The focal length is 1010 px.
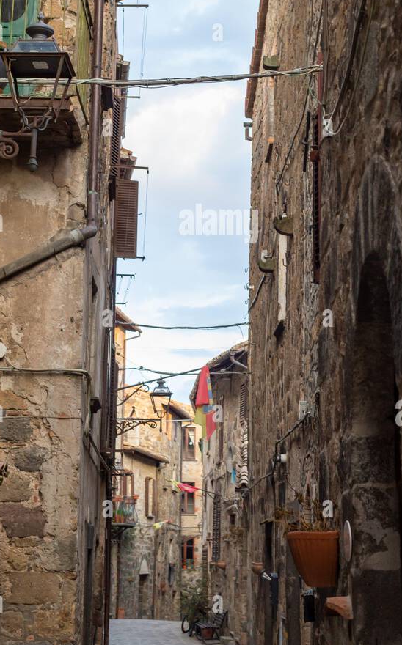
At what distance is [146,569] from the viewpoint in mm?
40242

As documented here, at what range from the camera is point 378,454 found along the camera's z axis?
15.3 ft

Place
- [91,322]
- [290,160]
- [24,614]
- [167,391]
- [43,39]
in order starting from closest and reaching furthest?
[43,39]
[24,614]
[91,322]
[290,160]
[167,391]

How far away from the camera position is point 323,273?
19.8ft

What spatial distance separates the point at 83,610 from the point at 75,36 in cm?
505

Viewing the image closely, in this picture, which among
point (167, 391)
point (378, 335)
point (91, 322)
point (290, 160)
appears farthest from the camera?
point (167, 391)

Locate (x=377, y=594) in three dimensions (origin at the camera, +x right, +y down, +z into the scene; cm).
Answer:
(76, 117, 441)

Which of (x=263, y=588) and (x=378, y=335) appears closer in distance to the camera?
(x=378, y=335)

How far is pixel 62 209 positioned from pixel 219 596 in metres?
20.0

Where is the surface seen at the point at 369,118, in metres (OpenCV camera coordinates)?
(0.71, -0.86, 4.22)

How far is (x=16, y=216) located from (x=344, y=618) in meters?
5.14

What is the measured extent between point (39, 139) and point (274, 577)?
6.01m

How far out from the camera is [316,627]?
6.31m

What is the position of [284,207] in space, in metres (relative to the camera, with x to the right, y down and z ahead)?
(1.01, -1.39, 12.06)

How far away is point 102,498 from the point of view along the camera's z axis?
13528 millimetres

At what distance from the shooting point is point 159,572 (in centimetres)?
4228

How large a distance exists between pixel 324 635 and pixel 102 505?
7.52m

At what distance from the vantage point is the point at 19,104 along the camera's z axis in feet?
25.2

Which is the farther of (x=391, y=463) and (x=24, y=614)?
(x=24, y=614)

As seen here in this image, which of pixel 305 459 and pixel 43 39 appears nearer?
pixel 43 39

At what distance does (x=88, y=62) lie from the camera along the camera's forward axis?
31.7 ft

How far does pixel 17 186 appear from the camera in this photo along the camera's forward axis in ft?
28.8

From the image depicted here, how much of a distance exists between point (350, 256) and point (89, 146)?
4727 mm
